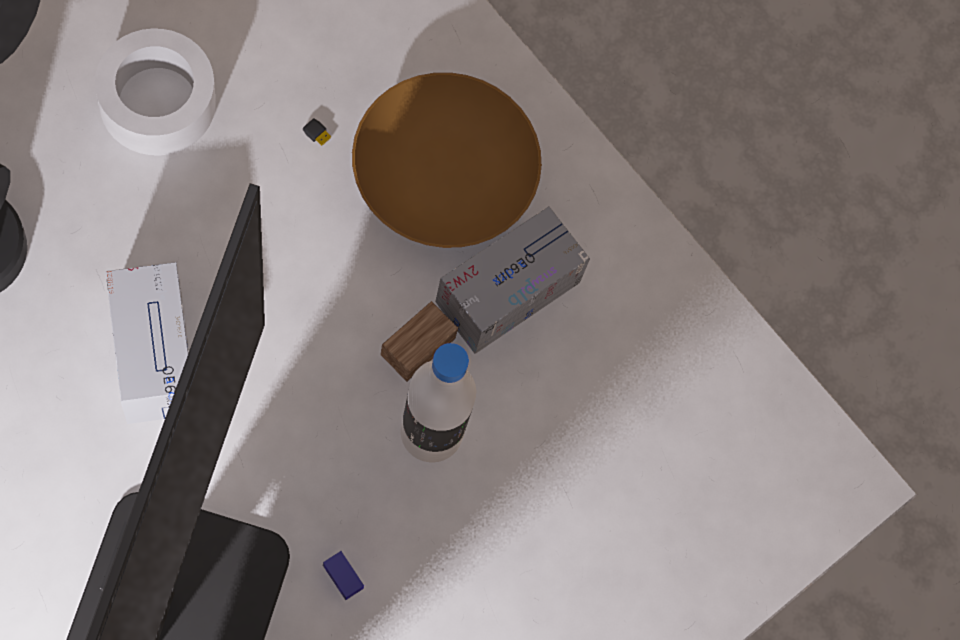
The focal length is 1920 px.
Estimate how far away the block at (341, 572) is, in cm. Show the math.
True span: about 4.0 cm
Opposite edges: (331, 557), (355, 593)
Apparent span = sqrt((355 - 331)^2 + (593 - 557)^2) = 43 px
Distance from the camera = focal length * true span / apparent span = 1920 * 4.0 / 43 = 178.6 cm
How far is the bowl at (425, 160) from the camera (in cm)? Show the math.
True span: about 18.6 cm
Opposite edges: (352, 160), (541, 160)
Apparent span = 541 - 352 = 189 px
Distance from the camera = focal length * true span / apparent span = 1920 * 18.6 / 189 = 189.0 cm
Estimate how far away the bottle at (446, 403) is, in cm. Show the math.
True span: about 5.8 cm
Opposite edges: (407, 395), (471, 409)
Apparent span = sqrt((471 - 407)^2 + (409 - 395)^2) = 66 px
Distance from the camera = focal length * true span / apparent span = 1920 * 5.8 / 66 = 168.7 cm
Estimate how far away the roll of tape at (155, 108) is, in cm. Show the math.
True span: about 12.3 cm
Opposite edges: (155, 29), (155, 154)
Apparent span = 154 - 29 = 125 px
Distance from the camera = focal length * true span / apparent span = 1920 * 12.3 / 125 = 188.9 cm
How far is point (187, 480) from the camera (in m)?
1.519
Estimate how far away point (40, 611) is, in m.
1.746
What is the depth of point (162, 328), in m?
1.763
